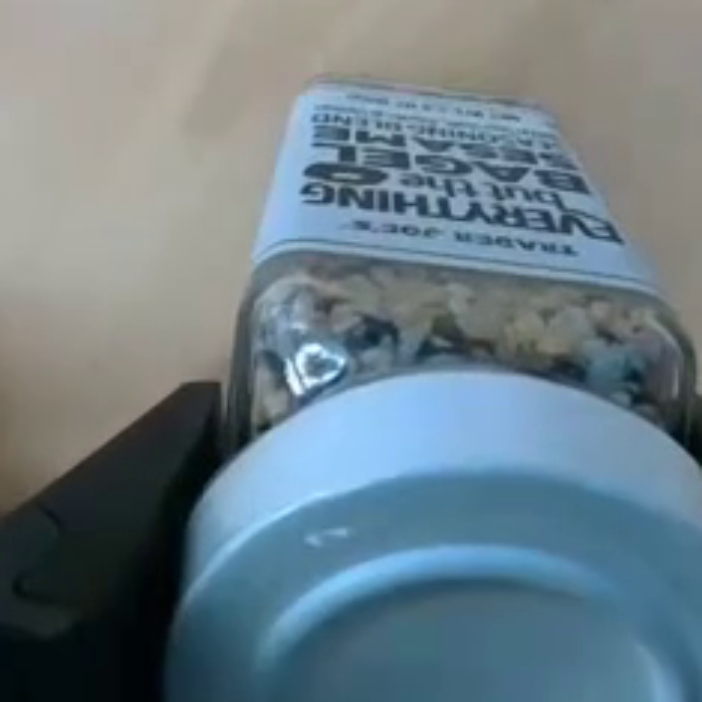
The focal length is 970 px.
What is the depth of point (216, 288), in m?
0.21
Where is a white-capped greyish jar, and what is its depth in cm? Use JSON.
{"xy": [473, 619], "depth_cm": 6.6}
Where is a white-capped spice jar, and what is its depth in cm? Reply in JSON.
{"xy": [449, 261], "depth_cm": 8.9}
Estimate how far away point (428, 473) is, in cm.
6.3
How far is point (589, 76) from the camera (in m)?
0.18
